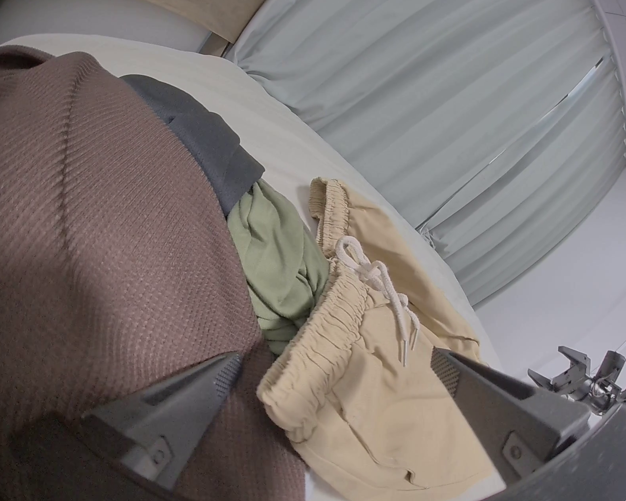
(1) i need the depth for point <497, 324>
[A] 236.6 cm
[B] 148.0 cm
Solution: [B]
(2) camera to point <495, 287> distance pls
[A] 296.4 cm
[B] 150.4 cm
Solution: [B]
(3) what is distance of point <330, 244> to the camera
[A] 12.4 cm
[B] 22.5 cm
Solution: [B]
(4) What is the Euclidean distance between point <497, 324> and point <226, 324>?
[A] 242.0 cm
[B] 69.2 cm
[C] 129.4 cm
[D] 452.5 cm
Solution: [A]
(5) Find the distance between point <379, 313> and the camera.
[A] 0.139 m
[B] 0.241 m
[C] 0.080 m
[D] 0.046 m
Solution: [A]
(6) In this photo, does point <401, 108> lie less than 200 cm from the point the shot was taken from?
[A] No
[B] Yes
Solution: [B]
